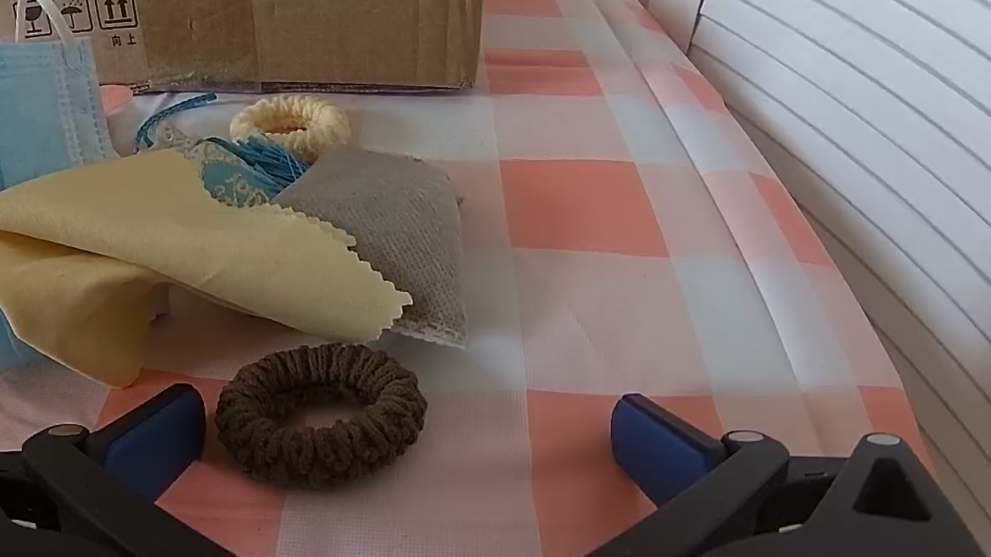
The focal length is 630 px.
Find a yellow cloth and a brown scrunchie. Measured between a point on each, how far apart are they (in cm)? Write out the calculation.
Yellow cloth: pixel (76, 251), depth ≈ 13.5 cm
Brown scrunchie: pixel (288, 381), depth ≈ 14.7 cm
Gap in the image plane ≈ 5.9 cm
Depth gap = 14.7 − 13.5 = 1.2 cm
Distance = √(gap in the image plane² + depth gap²) = √(5.9² + 1.2²) = 6.0 cm
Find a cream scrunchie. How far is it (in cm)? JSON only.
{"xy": [306, 125], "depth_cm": 25.5}
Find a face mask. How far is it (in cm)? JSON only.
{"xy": [1, 113], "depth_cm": 13.4}
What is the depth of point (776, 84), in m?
0.351
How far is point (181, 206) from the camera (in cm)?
15.8
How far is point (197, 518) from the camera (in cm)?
12.3
